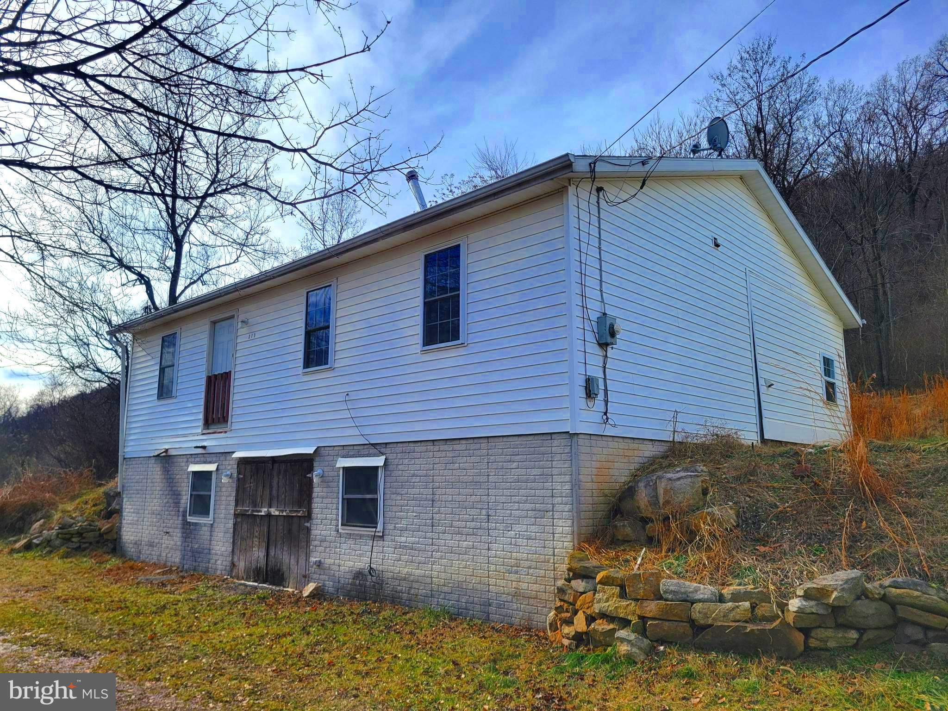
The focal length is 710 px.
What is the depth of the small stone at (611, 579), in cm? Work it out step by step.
Edges: (595, 578), (624, 578)
Real size ≈ 26.9 cm
Size in the image = 624 − 595 = 29 px
Depth = focal length × real size / size in the image = 710 × 26.9 / 29 = 658.6 cm
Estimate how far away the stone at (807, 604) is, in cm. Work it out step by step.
Edges: (788, 603), (831, 609)
Real size ≈ 40.5 cm
Size in the image = √((831 − 788)² + (609 − 603)²) = 43 px
Depth = focal length × real size / size in the image = 710 × 40.5 / 43 = 668.7 cm
